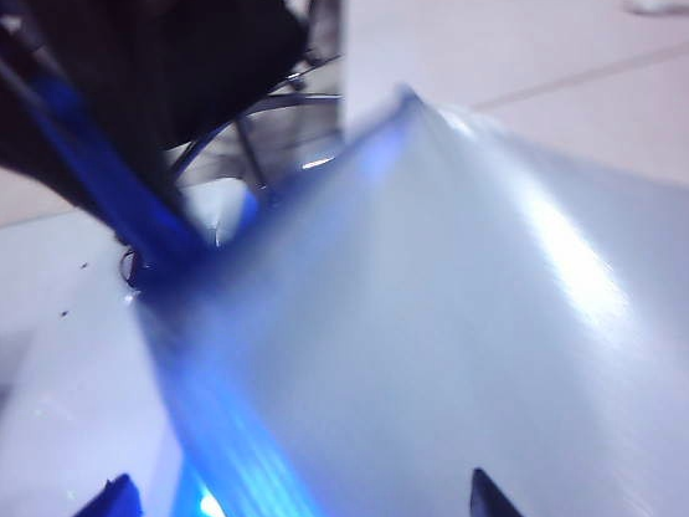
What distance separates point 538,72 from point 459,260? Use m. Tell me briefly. A string stretched from point 538,72 to point 459,260 would measure 0.189 meters.
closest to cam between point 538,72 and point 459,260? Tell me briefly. Checking point 538,72 against point 459,260, the one with less depth is point 459,260.
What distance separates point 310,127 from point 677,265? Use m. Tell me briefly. A string stretched from point 310,127 to point 677,265 would measure 1.684 meters.
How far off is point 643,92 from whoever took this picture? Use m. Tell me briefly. Point 643,92 lies at roughly 0.397 meters from the camera.
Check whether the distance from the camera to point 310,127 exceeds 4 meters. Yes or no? no
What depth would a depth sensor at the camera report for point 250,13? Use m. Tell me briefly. The estimated depth of point 250,13 from the camera is 1.490 meters.
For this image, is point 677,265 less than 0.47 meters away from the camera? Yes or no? yes
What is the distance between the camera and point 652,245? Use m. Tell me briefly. From the viewpoint of this photo, point 652,245 is 0.326 meters away.
